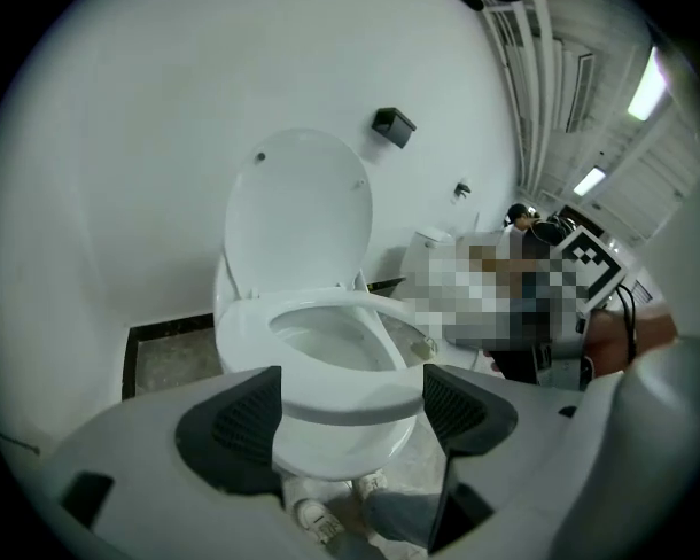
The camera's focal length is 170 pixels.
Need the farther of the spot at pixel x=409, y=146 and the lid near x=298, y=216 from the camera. The spot at pixel x=409, y=146
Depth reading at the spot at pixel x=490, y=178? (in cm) 169.3 cm
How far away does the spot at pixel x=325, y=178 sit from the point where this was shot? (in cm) 37.5 cm
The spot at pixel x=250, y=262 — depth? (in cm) 35.3 cm
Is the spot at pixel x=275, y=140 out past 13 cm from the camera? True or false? True
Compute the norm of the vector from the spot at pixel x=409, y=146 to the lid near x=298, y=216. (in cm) 83.4 cm
